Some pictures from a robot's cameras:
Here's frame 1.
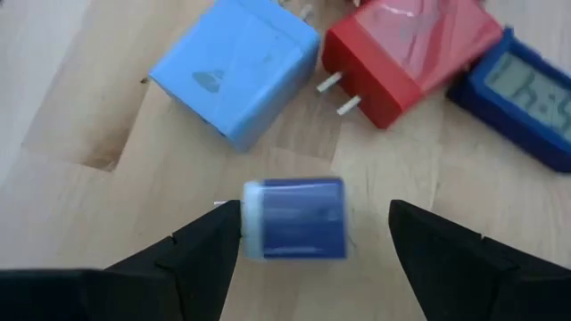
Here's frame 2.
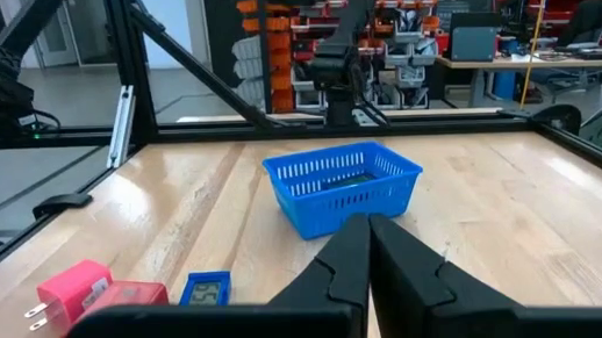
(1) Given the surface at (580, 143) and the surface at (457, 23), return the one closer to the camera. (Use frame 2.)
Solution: the surface at (580, 143)
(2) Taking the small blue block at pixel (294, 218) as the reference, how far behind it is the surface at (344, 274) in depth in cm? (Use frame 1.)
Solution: ~2.8 centimeters
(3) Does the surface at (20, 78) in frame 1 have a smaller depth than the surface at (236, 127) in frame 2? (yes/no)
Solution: yes
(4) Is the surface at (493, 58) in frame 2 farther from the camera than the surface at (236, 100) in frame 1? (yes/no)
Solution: yes
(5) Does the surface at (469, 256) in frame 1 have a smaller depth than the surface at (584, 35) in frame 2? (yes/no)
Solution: yes
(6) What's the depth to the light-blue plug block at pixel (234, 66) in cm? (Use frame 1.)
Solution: ~10.6 centimeters
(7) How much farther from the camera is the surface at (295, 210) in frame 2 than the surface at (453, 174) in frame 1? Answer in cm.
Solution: 23.9 centimeters
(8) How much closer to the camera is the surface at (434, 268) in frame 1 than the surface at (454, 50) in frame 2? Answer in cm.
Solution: 192.9 centimeters
